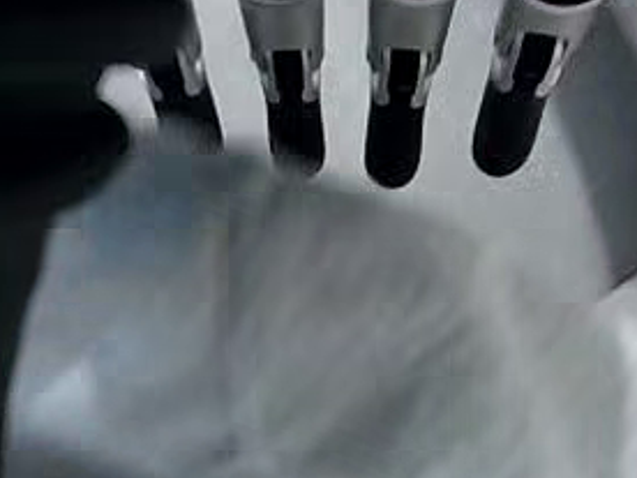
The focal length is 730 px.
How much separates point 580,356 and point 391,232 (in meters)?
0.051

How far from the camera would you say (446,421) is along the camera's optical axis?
132 mm

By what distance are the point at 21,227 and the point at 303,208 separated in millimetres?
90

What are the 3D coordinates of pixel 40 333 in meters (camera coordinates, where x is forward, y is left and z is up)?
(0.138, 0.052, -0.018)

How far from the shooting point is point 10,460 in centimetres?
14.0

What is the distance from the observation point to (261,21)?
140 millimetres

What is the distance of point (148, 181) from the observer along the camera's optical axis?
140 mm

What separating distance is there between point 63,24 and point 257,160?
9.6cm

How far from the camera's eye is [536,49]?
0.142m

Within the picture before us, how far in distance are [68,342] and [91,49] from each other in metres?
0.095

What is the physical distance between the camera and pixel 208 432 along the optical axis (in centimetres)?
13.3

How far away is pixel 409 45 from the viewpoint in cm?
14.7

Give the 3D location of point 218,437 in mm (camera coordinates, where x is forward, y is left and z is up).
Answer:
(133, 19, -37)

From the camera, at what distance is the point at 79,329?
137mm

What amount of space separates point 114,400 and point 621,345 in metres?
0.111

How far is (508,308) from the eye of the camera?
14.3 cm

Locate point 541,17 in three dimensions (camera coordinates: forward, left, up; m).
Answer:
(0.133, -0.040, 0.039)
